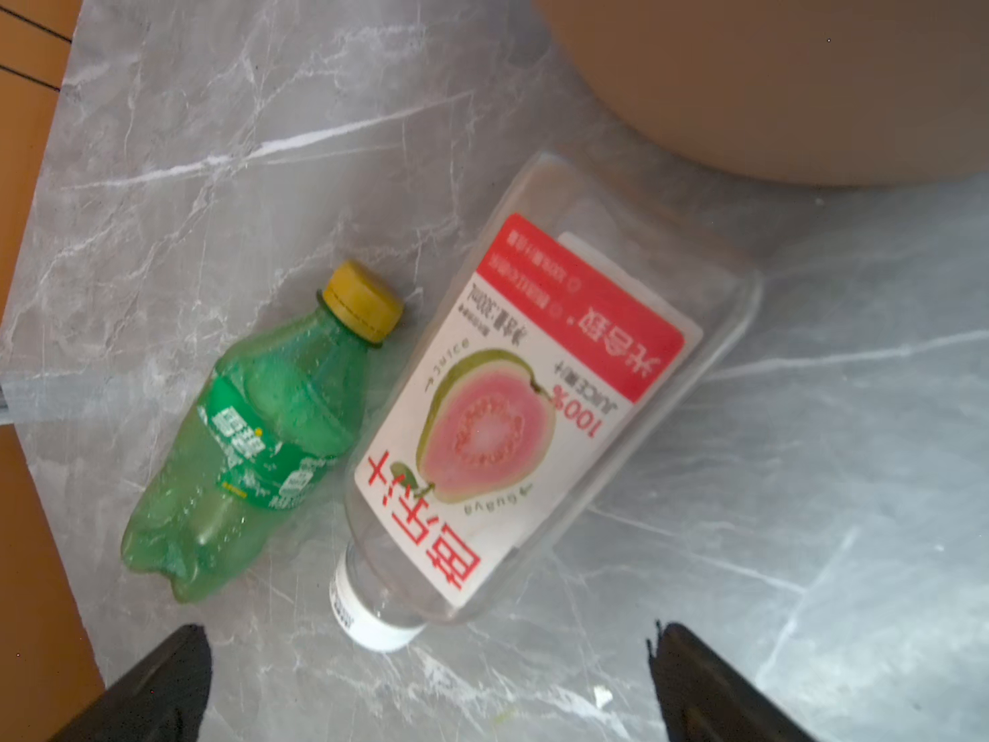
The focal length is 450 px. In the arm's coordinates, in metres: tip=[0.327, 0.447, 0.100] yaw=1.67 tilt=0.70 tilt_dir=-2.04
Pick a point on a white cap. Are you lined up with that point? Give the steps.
White cap: at (375, 635)
Where the gripper would land, going straight down: (498, 576)
Error right in the image ≈ -0.047 m
Error up in the image ≈ -0.035 m
Image right, in the arm's axes = (cos(yaw), sin(yaw)) = (cos(1.67), sin(1.67)) = (-0.099, 0.995)
Image up, in the arm's axes = (-sin(yaw), cos(yaw)) = (-0.995, -0.099)
Move = error right × image right + error up × image up = -0.047 × (-0.099, 0.995) + (-0.035) × (-0.995, -0.099) = (0.039, -0.043) m
Goal = tip + move = (0.327, 0.447) + (0.039, -0.043) = (0.366, 0.404) m
Length of the move = √(0.039² + (-0.043)²) = 0.058 m
Lined up (within 0.02 m)? 0.058 ≥ 0.02, so no
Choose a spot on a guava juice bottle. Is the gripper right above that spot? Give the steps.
Guava juice bottle: at (594, 305)
Where the gripper would land, going straight down: (498, 576)
Error right in the image ≈ 0.023 m
Error up in the image ≈ 0.067 m
Image right, in the arm's axes = (cos(yaw), sin(yaw)) = (cos(1.67), sin(1.67)) = (-0.099, 0.995)
Image up, in the arm's axes = (-sin(yaw), cos(yaw)) = (-0.995, -0.099)
Move = error right × image right + error up × image up = 0.023 × (-0.099, 0.995) + 0.067 × (-0.995, -0.099) = (-0.069, 0.016) m
Goal = tip + move = (0.327, 0.447) + (-0.069, 0.016) = (0.258, 0.463) m
Length of the move = √((-0.069)² + 0.016²) = 0.071 m
Lined up (within 0.02 m)? 0.071 ≥ 0.02, so no
